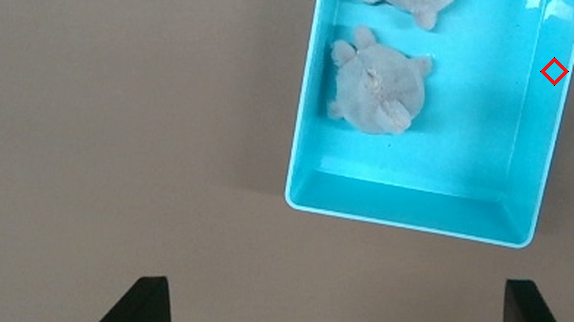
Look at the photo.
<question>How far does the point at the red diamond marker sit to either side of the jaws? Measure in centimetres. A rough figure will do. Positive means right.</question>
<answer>+19</answer>
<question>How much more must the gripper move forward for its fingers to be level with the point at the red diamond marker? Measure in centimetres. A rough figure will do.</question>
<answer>39</answer>
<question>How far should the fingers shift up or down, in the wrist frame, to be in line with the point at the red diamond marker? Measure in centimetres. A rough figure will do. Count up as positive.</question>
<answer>+5</answer>
